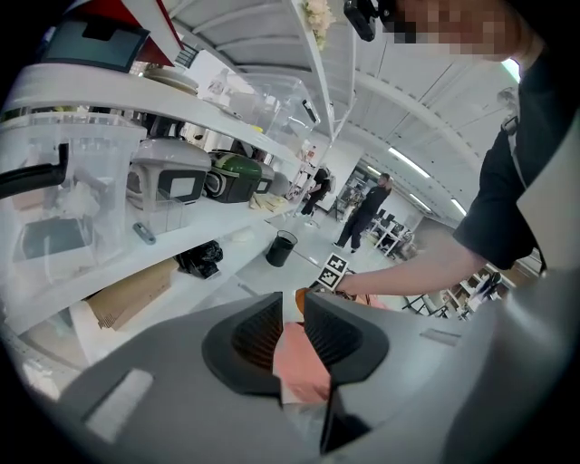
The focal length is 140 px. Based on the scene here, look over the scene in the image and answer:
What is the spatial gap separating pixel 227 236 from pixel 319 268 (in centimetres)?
123.9

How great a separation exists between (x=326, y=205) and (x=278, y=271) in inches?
159.56

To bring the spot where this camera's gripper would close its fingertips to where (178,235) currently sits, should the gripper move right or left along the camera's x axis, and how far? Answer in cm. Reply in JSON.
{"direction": "left", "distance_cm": 38.1}

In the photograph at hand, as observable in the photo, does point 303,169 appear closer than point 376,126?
Yes

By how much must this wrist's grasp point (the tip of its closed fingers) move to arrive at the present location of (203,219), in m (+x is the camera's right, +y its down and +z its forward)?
(-0.378, -0.087, 0.397)

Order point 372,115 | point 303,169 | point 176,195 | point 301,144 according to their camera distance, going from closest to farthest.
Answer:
point 176,195
point 301,144
point 303,169
point 372,115

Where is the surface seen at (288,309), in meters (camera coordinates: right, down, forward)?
(-0.033, 0.696, 1.057)

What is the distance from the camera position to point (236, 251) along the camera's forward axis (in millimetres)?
1089

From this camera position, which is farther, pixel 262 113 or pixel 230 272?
pixel 230 272

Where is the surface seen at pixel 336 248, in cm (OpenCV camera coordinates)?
(88.2, 42.0, 263.3)

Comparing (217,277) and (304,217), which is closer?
(217,277)

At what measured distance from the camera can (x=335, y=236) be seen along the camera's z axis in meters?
3.189

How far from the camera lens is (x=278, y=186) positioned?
4.688 feet

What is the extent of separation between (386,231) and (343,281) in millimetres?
4465

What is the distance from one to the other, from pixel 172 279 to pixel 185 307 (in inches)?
7.41

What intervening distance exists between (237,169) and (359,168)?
5.286 m

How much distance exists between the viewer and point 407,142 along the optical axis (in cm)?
228.0

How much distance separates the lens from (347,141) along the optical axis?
4144 mm

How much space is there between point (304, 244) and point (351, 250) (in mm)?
1331

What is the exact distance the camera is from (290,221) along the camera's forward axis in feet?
8.938

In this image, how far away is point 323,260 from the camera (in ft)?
6.633

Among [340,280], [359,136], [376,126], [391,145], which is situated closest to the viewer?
[340,280]

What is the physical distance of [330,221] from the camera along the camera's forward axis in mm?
4199

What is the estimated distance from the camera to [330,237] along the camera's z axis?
117.63 inches

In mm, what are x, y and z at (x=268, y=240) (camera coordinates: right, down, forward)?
(-257, 139, 1454)

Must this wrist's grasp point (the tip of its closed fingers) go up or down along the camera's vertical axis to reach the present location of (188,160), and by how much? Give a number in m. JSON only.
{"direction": "up", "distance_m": 0.306}

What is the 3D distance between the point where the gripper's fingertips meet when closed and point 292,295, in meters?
1.241
